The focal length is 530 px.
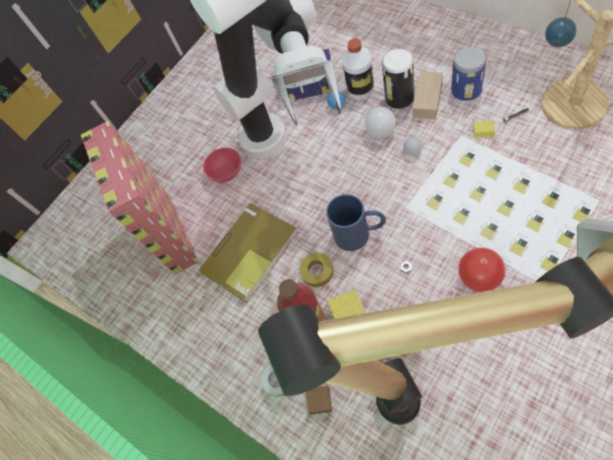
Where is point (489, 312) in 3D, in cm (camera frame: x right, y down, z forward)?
(17.0, 7.7, 49.2)

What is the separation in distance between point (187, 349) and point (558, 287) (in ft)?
2.38

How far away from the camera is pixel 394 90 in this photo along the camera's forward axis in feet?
3.75

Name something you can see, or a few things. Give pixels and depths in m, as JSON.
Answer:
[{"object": "block", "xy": [319, 401], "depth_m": 0.917}, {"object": "can", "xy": [398, 79], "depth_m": 1.109}, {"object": "mug", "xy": [349, 215], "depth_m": 1.069}]

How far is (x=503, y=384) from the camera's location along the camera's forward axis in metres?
0.89

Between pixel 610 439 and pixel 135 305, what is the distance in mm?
886

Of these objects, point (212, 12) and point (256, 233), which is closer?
point (212, 12)

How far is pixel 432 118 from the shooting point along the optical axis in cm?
116.6

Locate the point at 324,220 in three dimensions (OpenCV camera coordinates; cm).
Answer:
(3.7, -1.9, 110.3)

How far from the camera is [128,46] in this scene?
4.109 feet

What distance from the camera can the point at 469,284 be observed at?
3.065ft

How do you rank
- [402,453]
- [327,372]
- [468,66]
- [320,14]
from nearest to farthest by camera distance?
[327,372]
[402,453]
[468,66]
[320,14]

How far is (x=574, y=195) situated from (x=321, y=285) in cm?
51.8

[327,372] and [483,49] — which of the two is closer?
[327,372]

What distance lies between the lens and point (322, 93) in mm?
1257

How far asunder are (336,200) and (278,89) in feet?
0.84

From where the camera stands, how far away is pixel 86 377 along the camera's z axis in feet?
2.44

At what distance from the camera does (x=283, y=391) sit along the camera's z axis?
17.94 inches
